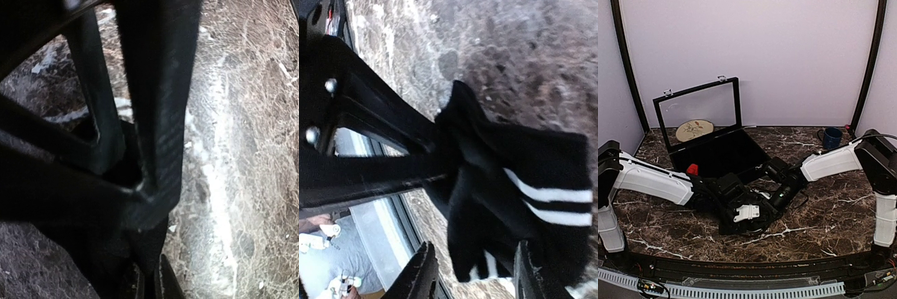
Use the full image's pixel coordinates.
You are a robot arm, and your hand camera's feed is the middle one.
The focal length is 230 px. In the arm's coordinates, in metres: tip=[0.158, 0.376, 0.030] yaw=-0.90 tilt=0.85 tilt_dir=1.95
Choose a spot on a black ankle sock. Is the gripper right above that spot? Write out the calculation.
Black ankle sock: at (537, 184)
Spot straight below the gripper: (483, 264)
Gap right in the image: about 0.015 m
Gap up in the image: about 0.040 m
Image right, in the arm's axes = (cos(yaw), sin(yaw)) = (cos(-0.90), sin(-0.90)) = (0.622, -0.783)
Image up, in the arm's axes = (-sin(yaw), cos(yaw)) = (0.783, 0.622)
Move = gap right * image right + gap up * image up = 0.015 * (0.622, -0.783) + 0.040 * (0.783, 0.622) = (0.041, 0.013) m
Goal = tip + move = (0.158, 0.376) + (0.041, 0.013) = (0.199, 0.389) m
Distance to move = sqrt(0.041^2 + 0.013^2) = 0.043 m
Lined up (within 0.02 m)? 0.043 >= 0.02, so no
